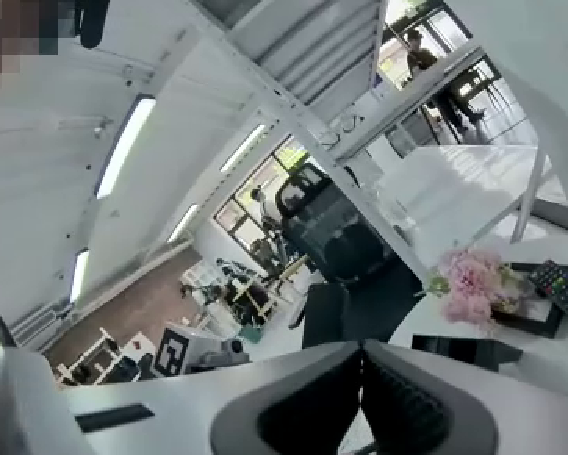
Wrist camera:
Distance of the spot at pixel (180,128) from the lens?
It's about 3221 millimetres away.
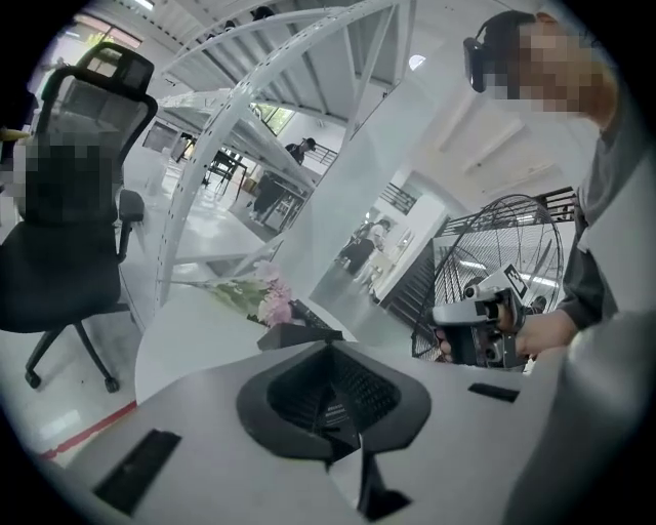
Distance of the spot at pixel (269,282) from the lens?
It's about 272 millimetres away.
